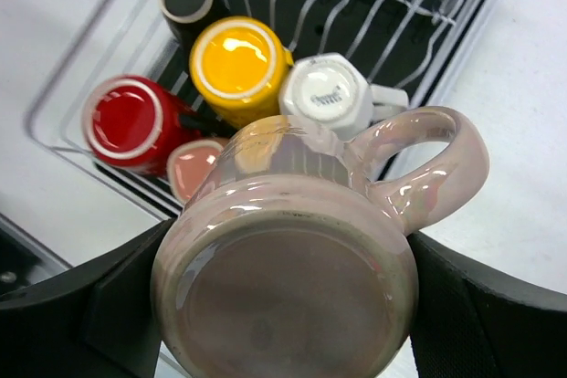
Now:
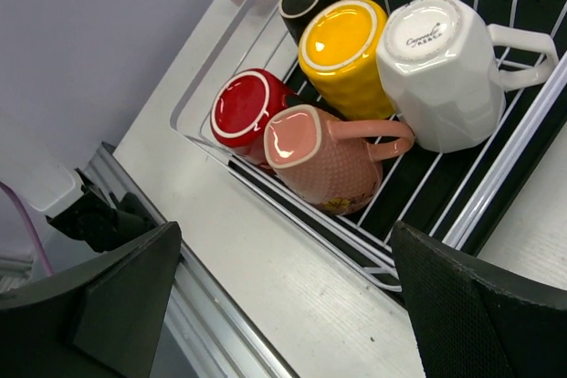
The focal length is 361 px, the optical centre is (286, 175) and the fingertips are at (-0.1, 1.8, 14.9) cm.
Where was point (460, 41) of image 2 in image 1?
[356, 109]
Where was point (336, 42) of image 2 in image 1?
[233, 66]
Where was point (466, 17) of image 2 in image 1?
[360, 88]
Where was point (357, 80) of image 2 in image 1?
[255, 109]
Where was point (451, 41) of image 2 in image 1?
[350, 109]
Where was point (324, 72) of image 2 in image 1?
[223, 98]
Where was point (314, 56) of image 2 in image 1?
[211, 77]
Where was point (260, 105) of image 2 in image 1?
[152, 125]
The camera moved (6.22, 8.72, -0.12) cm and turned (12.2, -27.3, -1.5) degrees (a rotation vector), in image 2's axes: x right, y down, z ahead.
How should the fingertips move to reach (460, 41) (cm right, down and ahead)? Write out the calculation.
In image 1: (356, 109)
Lens distortion: small
With the camera's turn undone = (356, 109) rotated by (-12.2, 27.3, 1.5) degrees = (569, 187)
Shift in y = 187 - 41 = 146 px
Pixels from centre = 187 - 175 = 12 px
Depth = (focal length * move down - pixels from centre * move ahead) / shift = (361 * 8.72 - 12 * (-0.12)) / 146 = (3147.92 - (-1.44)) / 146 = 3149.36 / 146 = 21.6 cm
Right of the camera: about 10.6 cm
Down from the camera: about -8.1 cm
Offset = (right, down, depth) - fingertips = (10.6, -8.1, 21.6) - (-0.1, 1.8, 14.9) = (10.7, -9.9, 6.7) cm
Between the fingers? no
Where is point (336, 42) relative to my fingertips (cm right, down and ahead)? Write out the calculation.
In image 1: (233, 66)
Lens distortion: small
With the camera's turn undone = (233, 66) rotated by (-12.2, 27.3, 1.5) degrees = (411, 145)
Shift in y = 145 - 42 = 103 px
Pixels from centre = 145 - 175 = -30 px
Depth = (focal length * move down - pixels from centre * move ahead) / shift = (361 * 8.72 - (-30) * (-0.12)) / 103 = (3147.92 - 3.6) / 103 = 3144.32 / 103 = 30.5 cm
Right of the camera = (x - centre x) * depth / focal length = (336 - 286) * 30.5 / 361 = 4.2 cm
Down from the camera = (y - centre y) * depth / focal length = (42 - 175) * 30.5 / 361 = -11.2 cm
Offset = (right, down, depth) - fingertips = (4.2, -11.2, 30.5) - (-0.1, 1.8, 14.9) = (4.3, -13.0, 15.6) cm
Between the fingers? no
